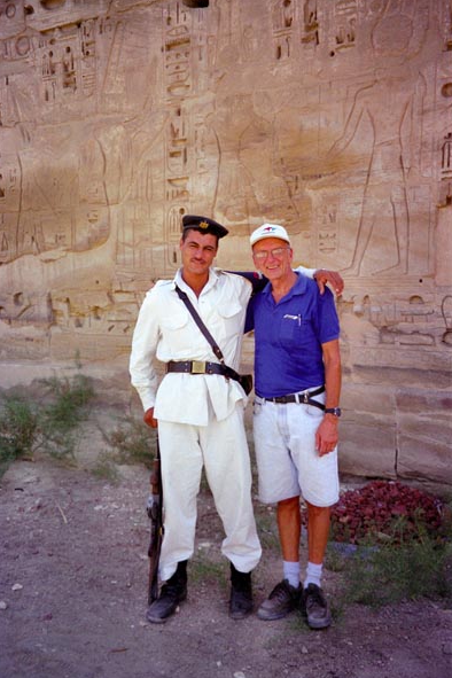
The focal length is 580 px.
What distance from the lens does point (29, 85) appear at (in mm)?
6444

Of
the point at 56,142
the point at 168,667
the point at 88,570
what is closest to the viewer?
the point at 168,667

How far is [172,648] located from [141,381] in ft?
4.24

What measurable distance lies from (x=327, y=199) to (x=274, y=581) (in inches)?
121

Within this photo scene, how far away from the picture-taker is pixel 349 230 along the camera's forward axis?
483cm

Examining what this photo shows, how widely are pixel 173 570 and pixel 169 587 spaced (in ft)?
0.36

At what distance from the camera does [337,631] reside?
284 cm

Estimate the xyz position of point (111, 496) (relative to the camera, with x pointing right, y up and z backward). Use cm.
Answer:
(-90, -124, -461)

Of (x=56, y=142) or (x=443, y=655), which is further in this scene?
(x=56, y=142)

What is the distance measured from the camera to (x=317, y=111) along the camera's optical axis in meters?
4.90

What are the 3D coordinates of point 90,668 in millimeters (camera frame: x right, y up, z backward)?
(-610, -1478, -2618)

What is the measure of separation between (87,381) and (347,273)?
9.84ft

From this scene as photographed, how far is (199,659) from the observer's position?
8.83ft

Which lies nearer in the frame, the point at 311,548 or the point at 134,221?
the point at 311,548

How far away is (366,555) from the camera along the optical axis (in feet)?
11.4

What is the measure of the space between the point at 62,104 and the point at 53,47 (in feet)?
2.02

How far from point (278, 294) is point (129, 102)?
387 cm

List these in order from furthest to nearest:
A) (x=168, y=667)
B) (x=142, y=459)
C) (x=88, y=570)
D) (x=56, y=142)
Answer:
1. (x=56, y=142)
2. (x=142, y=459)
3. (x=88, y=570)
4. (x=168, y=667)

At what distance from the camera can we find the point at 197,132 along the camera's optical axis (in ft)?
17.9

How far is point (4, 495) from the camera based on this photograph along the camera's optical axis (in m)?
4.66

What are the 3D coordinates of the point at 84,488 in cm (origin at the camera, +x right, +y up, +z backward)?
(-116, -122, -477)

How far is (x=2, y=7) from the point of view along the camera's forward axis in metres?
6.48

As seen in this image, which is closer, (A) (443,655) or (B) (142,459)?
(A) (443,655)
